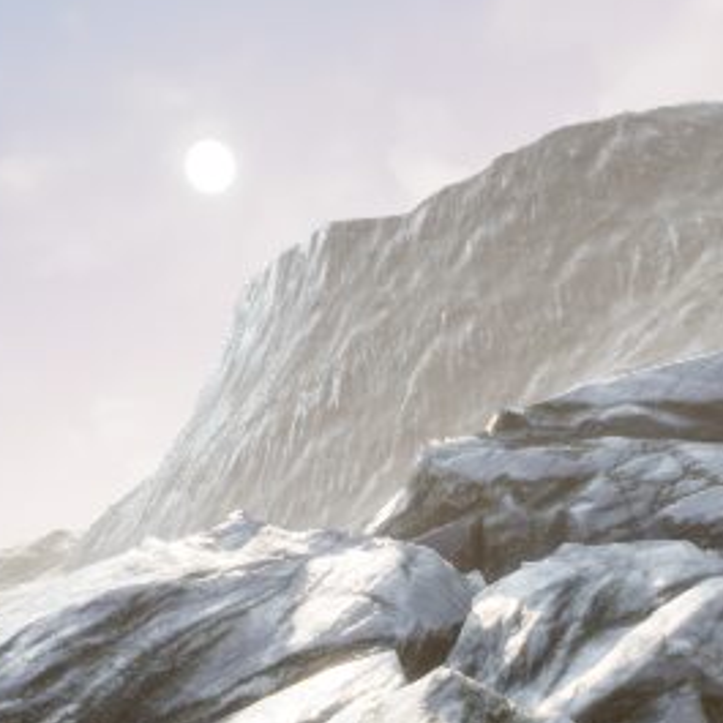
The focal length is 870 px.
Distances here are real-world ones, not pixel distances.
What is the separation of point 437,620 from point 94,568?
10185 millimetres

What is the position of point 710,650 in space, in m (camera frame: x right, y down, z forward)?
(5.73, 4.81, 13.73)

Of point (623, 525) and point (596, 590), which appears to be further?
point (623, 525)

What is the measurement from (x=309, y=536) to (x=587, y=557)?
7144mm

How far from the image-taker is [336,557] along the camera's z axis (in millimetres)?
20276

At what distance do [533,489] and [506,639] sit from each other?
7.69 meters

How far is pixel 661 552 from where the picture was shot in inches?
697

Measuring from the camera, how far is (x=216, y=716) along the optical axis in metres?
15.4

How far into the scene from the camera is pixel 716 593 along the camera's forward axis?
1483cm

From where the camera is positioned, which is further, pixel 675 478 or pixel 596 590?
pixel 675 478

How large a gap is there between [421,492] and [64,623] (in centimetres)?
1175

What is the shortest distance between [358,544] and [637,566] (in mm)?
6596

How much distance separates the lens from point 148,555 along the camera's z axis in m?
22.3

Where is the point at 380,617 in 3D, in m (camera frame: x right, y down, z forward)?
(0.37, 5.14, 16.53)

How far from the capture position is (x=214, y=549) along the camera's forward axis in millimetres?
22592

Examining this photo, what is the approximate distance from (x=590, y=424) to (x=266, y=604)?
11879mm

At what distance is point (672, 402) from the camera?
2554 centimetres

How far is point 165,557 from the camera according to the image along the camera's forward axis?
21761 mm

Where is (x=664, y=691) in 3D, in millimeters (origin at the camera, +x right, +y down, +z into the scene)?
(4862, 5355, 13305)

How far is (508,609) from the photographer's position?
1737cm
